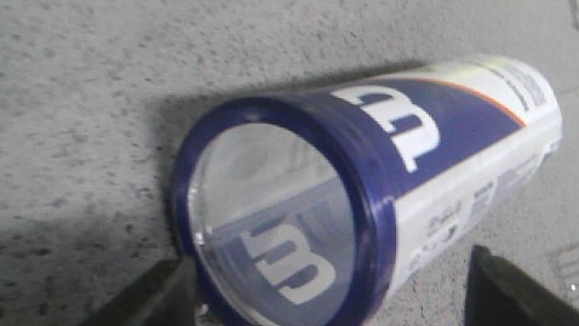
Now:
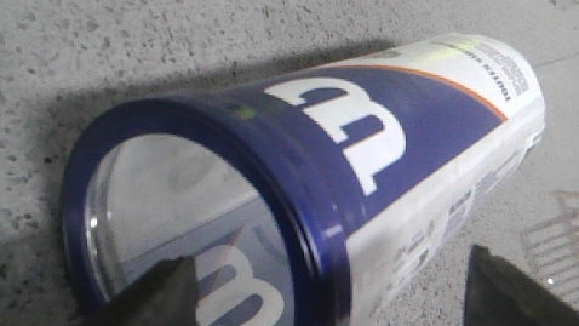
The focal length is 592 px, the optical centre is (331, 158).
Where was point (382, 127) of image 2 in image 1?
[421, 124]
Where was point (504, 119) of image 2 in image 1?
[523, 125]
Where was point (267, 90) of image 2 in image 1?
[332, 93]
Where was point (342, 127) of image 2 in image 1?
[390, 122]
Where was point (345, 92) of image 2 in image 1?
[392, 97]
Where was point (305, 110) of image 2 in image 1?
[363, 108]
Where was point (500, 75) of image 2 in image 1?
[520, 89]
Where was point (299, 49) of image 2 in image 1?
[346, 67]
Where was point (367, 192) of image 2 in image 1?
[410, 170]
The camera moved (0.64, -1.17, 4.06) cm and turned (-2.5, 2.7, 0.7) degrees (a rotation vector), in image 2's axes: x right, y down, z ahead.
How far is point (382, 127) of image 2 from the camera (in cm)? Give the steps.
Match in image 1: (421, 124)
Lens distortion: small
Without the rotation = (421, 124) rotated by (2.5, -2.7, -0.7) degrees = (392, 97)
Shift in y = 97 − 127 = -30 px
Pixels from centre = 97 − 158 = -61 px
Depth = (focal length × move down − pixels from centre × move ahead) / shift = (592 × (-1.17) − (-61) × 4.06) / (-30) = (-692.64 − (-247.66)) / (-30) = -444.98 / (-30) = 14.8 cm
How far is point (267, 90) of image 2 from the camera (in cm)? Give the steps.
Match in image 1: (332, 93)
Lens distortion: small
Without the rotation = (332, 93) rotated by (2.5, -2.7, -0.7) degrees = (303, 67)
Shift in x = 303 − 267 = 36 px
Pixels from centre = 303 − 331 = -28 px
Depth = (focal length × move right − pixels from centre × move ahead) / shift = (592 × 0.64 − (-28) × 4.06) / 36 = (378.88 − (-113.68)) / 36 = 492.56 / 36 = 13.7 cm
